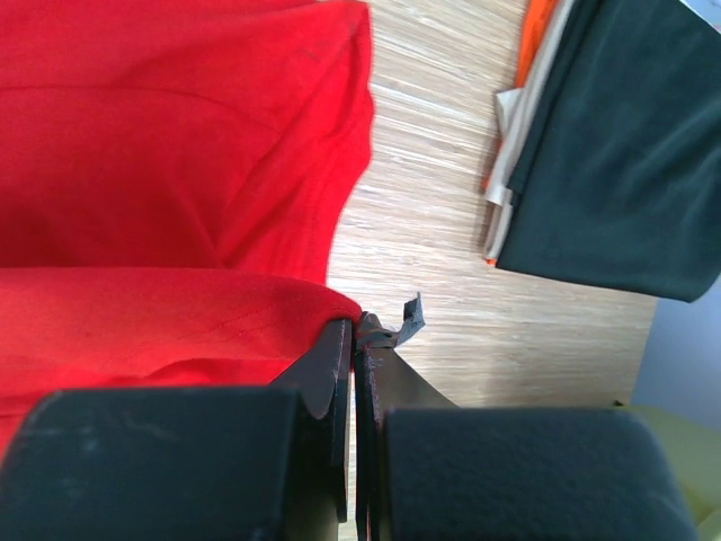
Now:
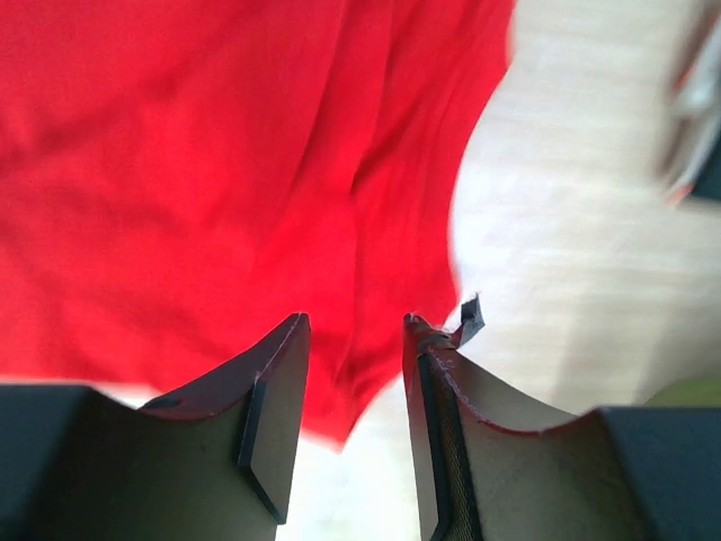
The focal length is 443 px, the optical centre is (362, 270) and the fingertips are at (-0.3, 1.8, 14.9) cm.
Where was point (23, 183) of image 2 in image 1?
out of view
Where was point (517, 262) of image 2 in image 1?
[386, 309]
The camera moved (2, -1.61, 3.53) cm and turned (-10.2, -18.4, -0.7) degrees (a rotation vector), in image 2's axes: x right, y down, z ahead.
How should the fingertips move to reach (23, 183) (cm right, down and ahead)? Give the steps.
In image 1: out of view, so can't triangulate
Depth ≈ 19.3 cm
Right of the camera ≈ -15.0 cm
Down from the camera ≈ -3.8 cm
Offset = (right, down, depth) - fingertips = (-15.0, -3.8, 19.3) - (-0.3, 1.8, 14.9) = (-14.7, -5.6, 4.4) cm
Between the fingers? no
